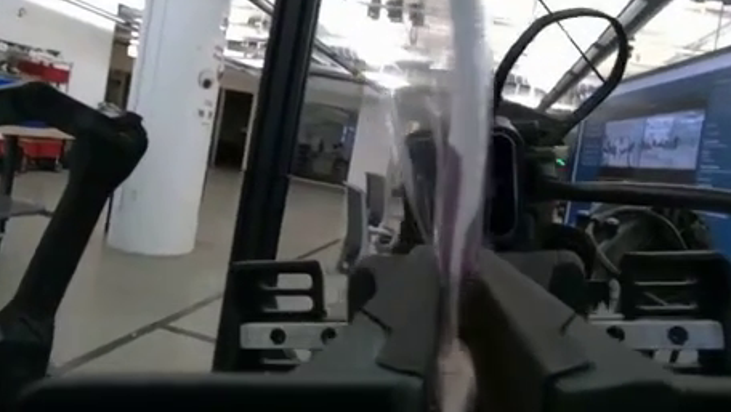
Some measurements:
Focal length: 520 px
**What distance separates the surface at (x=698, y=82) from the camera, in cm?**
About 83.7 centimetres from the camera.

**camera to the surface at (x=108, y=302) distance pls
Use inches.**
Somewhere near 127.2 inches.

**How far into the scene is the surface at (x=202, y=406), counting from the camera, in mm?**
I'd say 37 millimetres.

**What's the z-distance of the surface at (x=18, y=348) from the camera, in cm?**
58.2 centimetres.

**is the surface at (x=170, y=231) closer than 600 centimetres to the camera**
yes

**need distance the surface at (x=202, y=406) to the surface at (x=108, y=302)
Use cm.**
357.6 centimetres

